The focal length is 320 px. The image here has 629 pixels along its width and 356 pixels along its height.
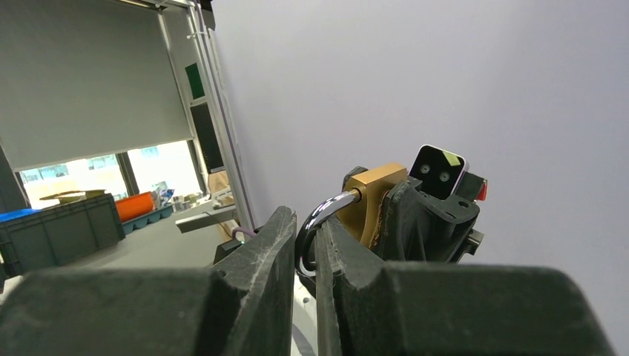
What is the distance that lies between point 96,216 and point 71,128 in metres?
0.74

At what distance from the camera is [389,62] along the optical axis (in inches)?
22.26

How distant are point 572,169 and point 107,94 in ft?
9.69

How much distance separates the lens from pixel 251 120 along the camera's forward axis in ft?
2.43

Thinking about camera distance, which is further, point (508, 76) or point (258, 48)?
point (258, 48)

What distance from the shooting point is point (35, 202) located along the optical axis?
210.4 cm

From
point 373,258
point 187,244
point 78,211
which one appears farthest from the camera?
point 187,244

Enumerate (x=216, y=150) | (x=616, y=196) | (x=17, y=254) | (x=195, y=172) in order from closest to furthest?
(x=616, y=196), (x=216, y=150), (x=17, y=254), (x=195, y=172)

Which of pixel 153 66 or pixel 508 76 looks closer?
pixel 508 76

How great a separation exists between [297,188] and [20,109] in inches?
91.79

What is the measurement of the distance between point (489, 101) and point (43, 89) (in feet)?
9.00

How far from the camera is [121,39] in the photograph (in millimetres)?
2662

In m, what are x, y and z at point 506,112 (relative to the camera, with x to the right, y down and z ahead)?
(0.314, -0.103, 0.513)

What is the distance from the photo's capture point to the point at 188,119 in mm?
3226

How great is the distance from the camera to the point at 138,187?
2.76 metres

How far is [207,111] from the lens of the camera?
2.891 feet

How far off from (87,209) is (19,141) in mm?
630

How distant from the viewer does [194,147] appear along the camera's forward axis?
3.33 m

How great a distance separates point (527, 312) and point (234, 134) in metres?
0.78

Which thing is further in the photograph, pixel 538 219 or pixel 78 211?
pixel 78 211

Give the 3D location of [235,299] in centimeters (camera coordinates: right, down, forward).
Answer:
(-1.1, 1.7, 4.4)

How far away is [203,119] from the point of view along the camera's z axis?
90.2 cm

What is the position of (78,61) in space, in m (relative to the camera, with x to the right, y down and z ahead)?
(-1.748, -0.856, 2.364)
